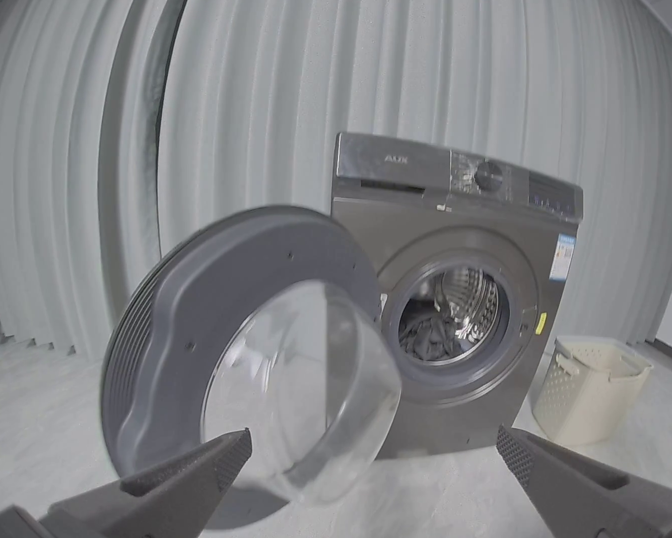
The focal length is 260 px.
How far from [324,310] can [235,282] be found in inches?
4.95

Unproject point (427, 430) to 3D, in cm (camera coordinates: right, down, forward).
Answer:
(25.0, 44.9, 61.4)

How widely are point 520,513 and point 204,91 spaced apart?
1747 millimetres

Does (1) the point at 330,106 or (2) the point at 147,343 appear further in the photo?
(1) the point at 330,106

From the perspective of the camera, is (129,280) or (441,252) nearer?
(441,252)

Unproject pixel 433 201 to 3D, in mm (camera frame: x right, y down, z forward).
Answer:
(184, -132, 476)

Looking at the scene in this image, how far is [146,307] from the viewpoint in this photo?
183mm

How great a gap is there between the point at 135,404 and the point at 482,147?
1.270 meters

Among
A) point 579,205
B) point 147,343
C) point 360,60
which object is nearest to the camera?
point 147,343

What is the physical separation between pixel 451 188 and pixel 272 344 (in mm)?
422

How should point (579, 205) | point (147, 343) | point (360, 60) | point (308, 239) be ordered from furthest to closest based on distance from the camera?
point (360, 60)
point (579, 205)
point (308, 239)
point (147, 343)

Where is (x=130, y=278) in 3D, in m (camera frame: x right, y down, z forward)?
(-0.908, 0.019, 1.005)

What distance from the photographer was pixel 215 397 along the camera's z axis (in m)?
0.213

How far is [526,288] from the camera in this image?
52.7cm

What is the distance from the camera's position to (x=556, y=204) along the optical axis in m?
0.465

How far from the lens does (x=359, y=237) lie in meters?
0.499

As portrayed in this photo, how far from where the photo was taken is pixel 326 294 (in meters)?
0.326

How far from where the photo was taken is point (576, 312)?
117.8 centimetres

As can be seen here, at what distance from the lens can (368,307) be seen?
1.435ft

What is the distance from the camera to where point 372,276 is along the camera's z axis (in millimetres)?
428

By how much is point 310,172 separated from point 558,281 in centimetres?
89.3

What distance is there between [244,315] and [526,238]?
22.72 inches

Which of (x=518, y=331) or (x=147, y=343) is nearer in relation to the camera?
(x=147, y=343)
